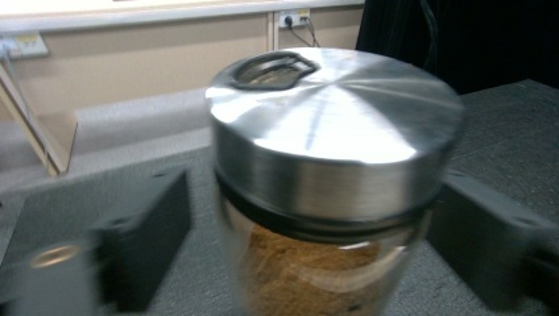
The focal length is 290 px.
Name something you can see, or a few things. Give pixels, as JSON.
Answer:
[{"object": "jar", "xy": [330, 163]}]

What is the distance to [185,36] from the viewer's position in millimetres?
1350

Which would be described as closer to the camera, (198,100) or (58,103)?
(58,103)

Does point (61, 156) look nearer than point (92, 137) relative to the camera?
Yes

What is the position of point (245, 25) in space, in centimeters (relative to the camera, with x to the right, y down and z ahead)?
(-16.2, -66.7, 143.9)

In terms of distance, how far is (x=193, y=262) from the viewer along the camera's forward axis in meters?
0.39

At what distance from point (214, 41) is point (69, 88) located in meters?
0.69

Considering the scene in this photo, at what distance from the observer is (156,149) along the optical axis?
62.53 inches

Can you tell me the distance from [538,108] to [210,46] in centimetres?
130.2

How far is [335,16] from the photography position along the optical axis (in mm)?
1601

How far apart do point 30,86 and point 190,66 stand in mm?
676

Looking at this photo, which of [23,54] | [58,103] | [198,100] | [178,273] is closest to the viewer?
[178,273]

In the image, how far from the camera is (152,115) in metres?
1.88

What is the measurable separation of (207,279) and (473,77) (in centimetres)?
116.4

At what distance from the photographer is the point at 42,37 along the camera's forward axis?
1139mm

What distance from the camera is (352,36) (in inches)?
67.59

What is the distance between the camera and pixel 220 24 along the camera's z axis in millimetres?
1389

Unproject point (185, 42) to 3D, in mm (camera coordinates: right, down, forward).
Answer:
(-445, -552, 1367)
